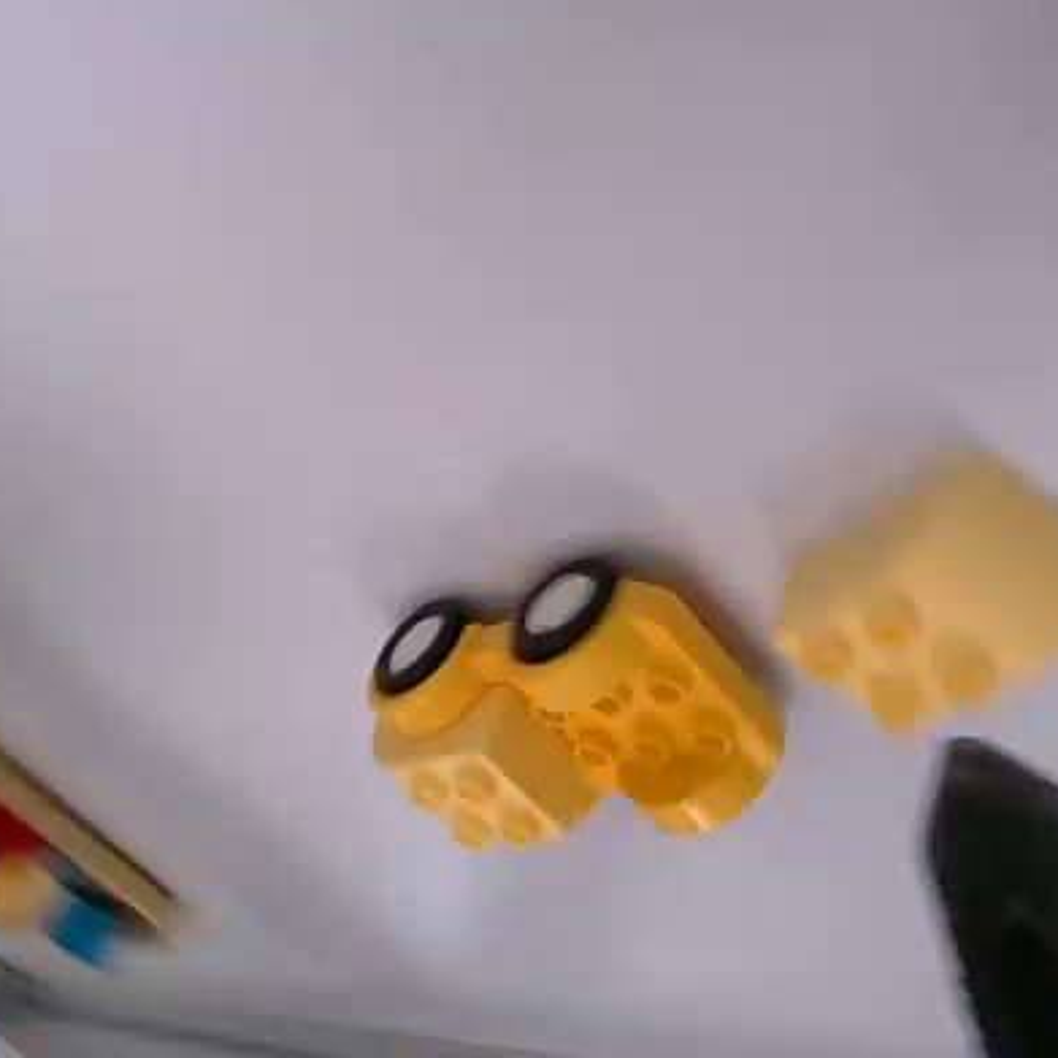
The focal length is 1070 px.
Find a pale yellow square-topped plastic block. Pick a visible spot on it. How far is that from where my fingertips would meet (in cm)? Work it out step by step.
Where the fingertips would meet: at (449, 810), depth ≈ 9.5 cm
Pale yellow square-topped plastic block: at (940, 604), depth ≈ 18.0 cm
Ahead = object depth − fingertip depth = 18.0 − 9.5 = 8.5 cm
Right of the fingertips ≈ 8.4 cm
Down from the fingertips ≈ -0.3 cm
Total distance = √(ahead² + right² + down²) = √(8.5² + 8.4² + (-0.3)²) = 12.0 cm
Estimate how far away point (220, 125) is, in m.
0.207
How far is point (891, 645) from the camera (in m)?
0.188
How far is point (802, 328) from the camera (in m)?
0.180
